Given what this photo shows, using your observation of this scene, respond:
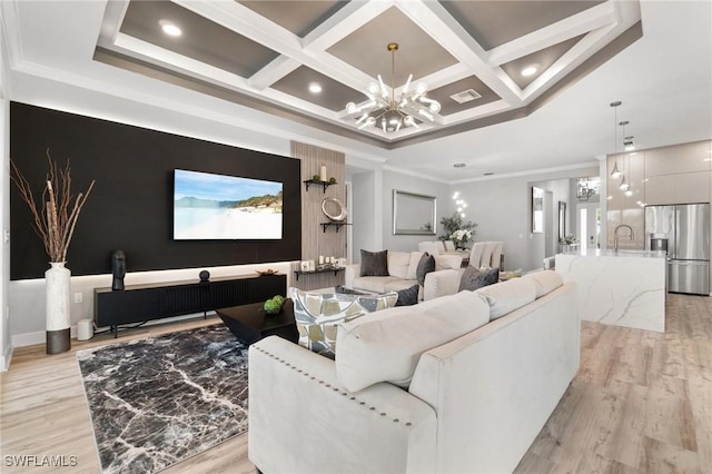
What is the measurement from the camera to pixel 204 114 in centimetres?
434

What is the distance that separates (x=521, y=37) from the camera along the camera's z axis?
3.07 metres

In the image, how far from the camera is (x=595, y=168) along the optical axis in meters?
7.19

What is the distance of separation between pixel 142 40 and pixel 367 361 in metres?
3.75

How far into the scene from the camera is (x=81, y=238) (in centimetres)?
353

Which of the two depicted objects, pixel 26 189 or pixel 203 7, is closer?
pixel 203 7

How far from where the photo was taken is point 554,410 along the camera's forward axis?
2141mm

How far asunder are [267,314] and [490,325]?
2.26 m

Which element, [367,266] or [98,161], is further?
[367,266]

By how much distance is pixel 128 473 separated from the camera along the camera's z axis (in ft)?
5.16

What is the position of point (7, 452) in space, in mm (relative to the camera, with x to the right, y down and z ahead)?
(-1839, 1135, 1735)

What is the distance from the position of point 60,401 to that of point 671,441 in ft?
12.5

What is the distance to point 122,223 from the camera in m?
3.78

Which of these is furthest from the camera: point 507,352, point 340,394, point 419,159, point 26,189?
point 419,159

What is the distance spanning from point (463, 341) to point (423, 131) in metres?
4.92

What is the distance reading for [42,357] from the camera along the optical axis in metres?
2.99

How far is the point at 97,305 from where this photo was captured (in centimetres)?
342

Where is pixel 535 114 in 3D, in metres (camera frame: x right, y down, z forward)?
(2.37, -1.62, 4.34)

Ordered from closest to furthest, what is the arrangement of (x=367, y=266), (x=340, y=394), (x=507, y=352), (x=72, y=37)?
(x=340, y=394)
(x=507, y=352)
(x=72, y=37)
(x=367, y=266)

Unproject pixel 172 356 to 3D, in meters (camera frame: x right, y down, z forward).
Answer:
(-1.67, 1.09, 3.00)

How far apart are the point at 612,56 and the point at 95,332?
5869mm

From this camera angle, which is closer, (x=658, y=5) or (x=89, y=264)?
(x=658, y=5)

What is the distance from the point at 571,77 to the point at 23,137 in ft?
18.4
